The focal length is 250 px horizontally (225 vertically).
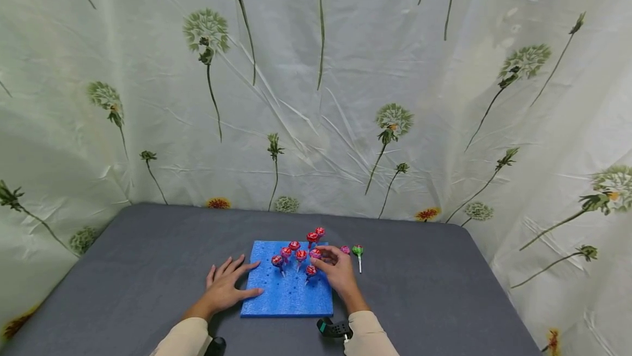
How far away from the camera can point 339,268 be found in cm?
51.7

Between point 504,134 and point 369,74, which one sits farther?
point 504,134

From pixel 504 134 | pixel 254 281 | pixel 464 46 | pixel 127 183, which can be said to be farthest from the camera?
pixel 127 183

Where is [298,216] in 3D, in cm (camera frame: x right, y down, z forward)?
(-5.3, 12.7, 75.5)

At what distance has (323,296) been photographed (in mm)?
544

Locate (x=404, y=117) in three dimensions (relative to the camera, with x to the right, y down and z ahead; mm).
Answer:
(196, -147, 561)

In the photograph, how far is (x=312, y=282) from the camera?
0.566 meters

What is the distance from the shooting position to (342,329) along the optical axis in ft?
1.452

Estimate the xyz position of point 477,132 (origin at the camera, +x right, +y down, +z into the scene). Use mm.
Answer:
(398, -125, 616)

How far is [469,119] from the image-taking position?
23.23 inches

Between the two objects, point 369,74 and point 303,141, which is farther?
point 303,141

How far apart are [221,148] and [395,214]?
1.726 feet

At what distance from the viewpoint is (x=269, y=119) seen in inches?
22.67

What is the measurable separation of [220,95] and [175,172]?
0.271 metres

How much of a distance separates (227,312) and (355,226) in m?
0.402

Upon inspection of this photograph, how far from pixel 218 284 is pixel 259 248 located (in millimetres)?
136

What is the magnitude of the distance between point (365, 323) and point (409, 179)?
1.326 ft

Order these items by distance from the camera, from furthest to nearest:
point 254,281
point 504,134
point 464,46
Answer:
point 504,134
point 254,281
point 464,46

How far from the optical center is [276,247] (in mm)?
641

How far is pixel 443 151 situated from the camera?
1.990 feet

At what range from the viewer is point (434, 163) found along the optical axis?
63.2 cm

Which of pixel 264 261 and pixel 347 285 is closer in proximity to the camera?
pixel 347 285

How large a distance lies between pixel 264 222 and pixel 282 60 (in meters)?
0.454
